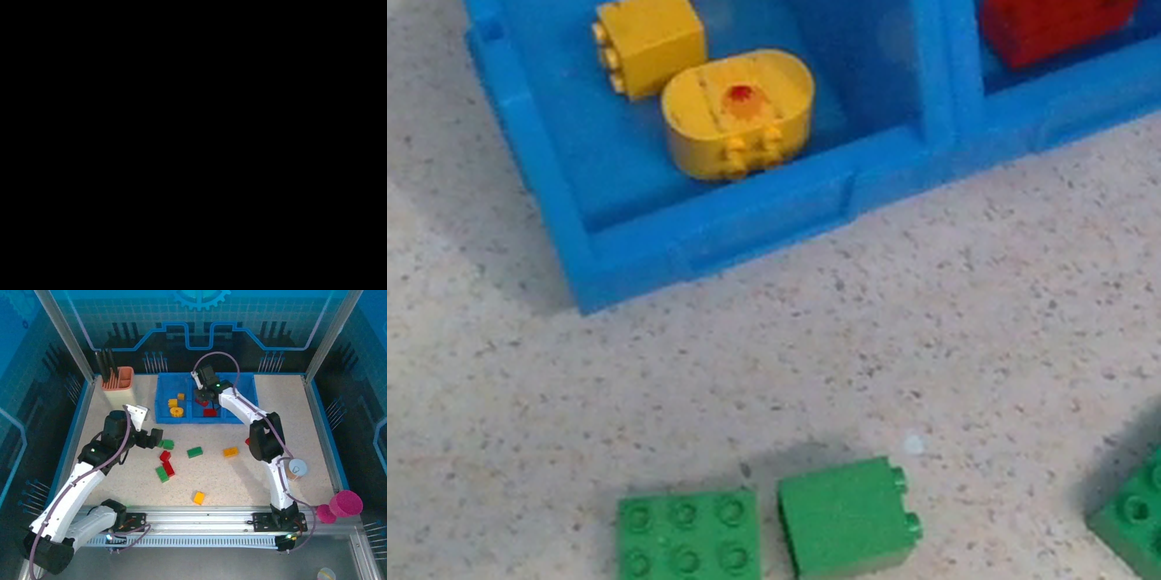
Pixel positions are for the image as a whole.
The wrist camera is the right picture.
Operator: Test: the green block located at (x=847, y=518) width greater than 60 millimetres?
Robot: no
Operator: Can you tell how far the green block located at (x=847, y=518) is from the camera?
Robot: 297 millimetres
